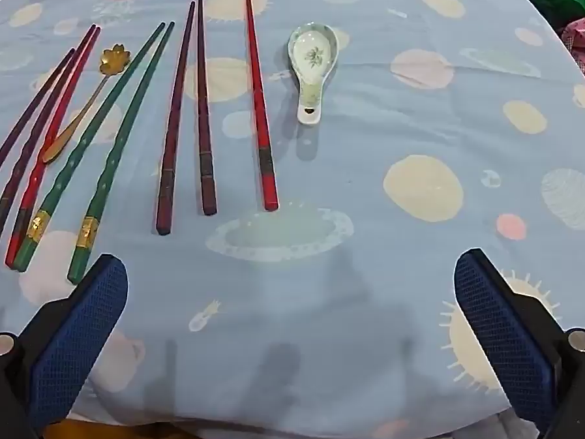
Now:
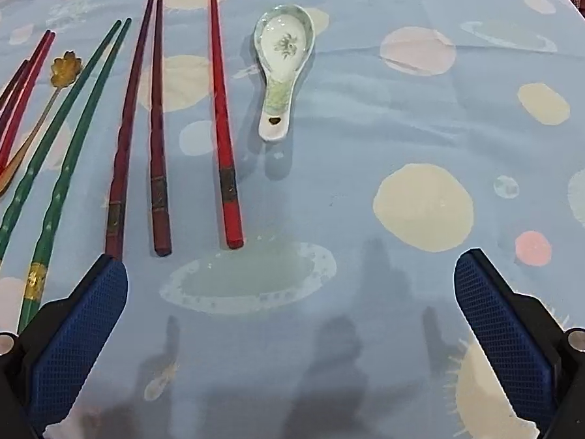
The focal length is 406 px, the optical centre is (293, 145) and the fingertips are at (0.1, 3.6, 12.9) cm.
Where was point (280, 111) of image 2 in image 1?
[313, 104]
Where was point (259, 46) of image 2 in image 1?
[292, 55]
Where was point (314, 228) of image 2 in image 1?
[336, 198]
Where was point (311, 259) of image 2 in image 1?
[333, 222]
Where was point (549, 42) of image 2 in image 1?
[534, 68]
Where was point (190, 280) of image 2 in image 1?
[233, 234]
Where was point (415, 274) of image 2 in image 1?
[414, 238]
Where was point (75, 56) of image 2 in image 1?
[125, 49]
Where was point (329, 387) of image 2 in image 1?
[345, 322]
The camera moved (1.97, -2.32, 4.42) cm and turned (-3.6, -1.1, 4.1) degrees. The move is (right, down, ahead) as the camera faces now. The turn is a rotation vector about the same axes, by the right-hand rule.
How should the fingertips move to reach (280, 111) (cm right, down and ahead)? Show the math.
Match in image 1: (313, 104)
Lens distortion: small
With the camera's turn undone = (313, 104) rotated by (3.6, 1.1, -4.1) degrees = (317, 76)
Parallax in x = 317 - 280 = 37 px
Pixels from centre = 317 - 293 = 24 px
Depth = (focal length × move right - pixels from centre × move ahead) / parallax = (406 × 1.97 - 24 × 4.42) / 37 = (799.82 - 106.08) / 37 = 693.74 / 37 = 18.7 cm
Right of the camera = (x - centre x) × depth / focal length = (280 - 293) × 18.7 / 406 = -0.6 cm
Down from the camera = (y - centre y) × depth / focal length = (111 - 145) × 18.7 / 406 = -1.6 cm
Offset = (right, down, depth) - fingertips = (-0.6, -1.6, 18.7) - (0.1, 3.6, 12.9) = (-0.7, -5.2, 5.8) cm
Is that point where the fingertips would close? no
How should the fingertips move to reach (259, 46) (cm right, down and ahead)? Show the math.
Match in image 1: (292, 55)
Lens distortion: small
With the camera's turn undone = (292, 55) rotated by (3.6, 1.1, -4.1) degrees = (292, 28)
Parallax in x = 292 - 259 = 33 px
Pixels from centre = 292 - 293 = -1 px
Depth = (focal length × move right - pixels from centre × move ahead) / parallax = (406 × 1.97 - (-1) × 4.42) / 33 = (799.82 - (-4.42)) / 33 = 804.24 / 33 = 24.4 cm
Right of the camera ≈ -2.1 cm
Down from the camera ≈ -6.1 cm
Offset = (right, down, depth) - fingertips = (-2.1, -6.1, 24.4) - (0.1, 3.6, 12.9) = (-2.2, -9.7, 11.5) cm
Is that point where the fingertips would close? no
